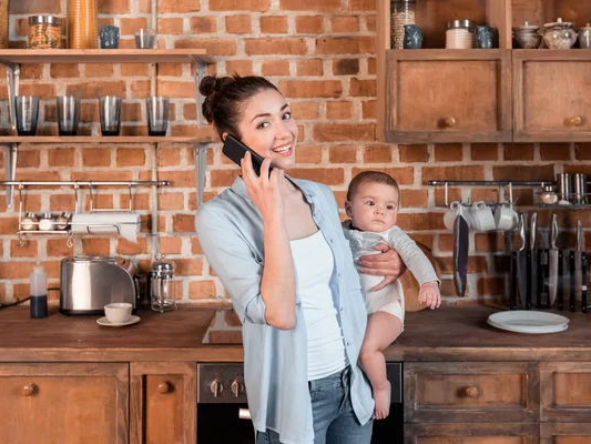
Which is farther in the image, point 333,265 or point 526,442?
point 526,442

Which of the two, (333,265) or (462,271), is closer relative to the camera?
(333,265)

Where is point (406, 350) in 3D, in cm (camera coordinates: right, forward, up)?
(32, 212, -37)

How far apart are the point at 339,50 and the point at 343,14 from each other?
13 cm

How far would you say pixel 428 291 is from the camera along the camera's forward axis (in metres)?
2.03

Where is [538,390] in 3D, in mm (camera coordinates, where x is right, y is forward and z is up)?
(706, 2133, -488)

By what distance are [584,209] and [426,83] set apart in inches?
32.8

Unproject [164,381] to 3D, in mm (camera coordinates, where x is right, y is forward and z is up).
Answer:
(-379, 2135, -461)

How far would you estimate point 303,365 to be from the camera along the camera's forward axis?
5.34 feet

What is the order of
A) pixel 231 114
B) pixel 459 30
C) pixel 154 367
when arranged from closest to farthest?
pixel 231 114 < pixel 154 367 < pixel 459 30

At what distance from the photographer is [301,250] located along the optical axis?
1.71 m

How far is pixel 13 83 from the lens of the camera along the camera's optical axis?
2.76 m

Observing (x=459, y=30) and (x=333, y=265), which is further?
(x=459, y=30)

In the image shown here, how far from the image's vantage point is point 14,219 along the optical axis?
2.79 m

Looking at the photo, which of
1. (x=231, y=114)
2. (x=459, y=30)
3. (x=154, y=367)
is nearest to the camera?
(x=231, y=114)

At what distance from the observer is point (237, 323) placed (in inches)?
94.8

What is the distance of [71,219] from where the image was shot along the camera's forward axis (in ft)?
8.84

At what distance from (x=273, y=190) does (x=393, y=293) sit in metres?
0.70

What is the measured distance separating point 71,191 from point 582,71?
188cm

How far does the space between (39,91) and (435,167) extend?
1.52m

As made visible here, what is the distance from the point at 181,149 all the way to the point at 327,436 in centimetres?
137

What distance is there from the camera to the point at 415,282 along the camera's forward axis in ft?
8.64

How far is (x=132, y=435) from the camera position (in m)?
2.15
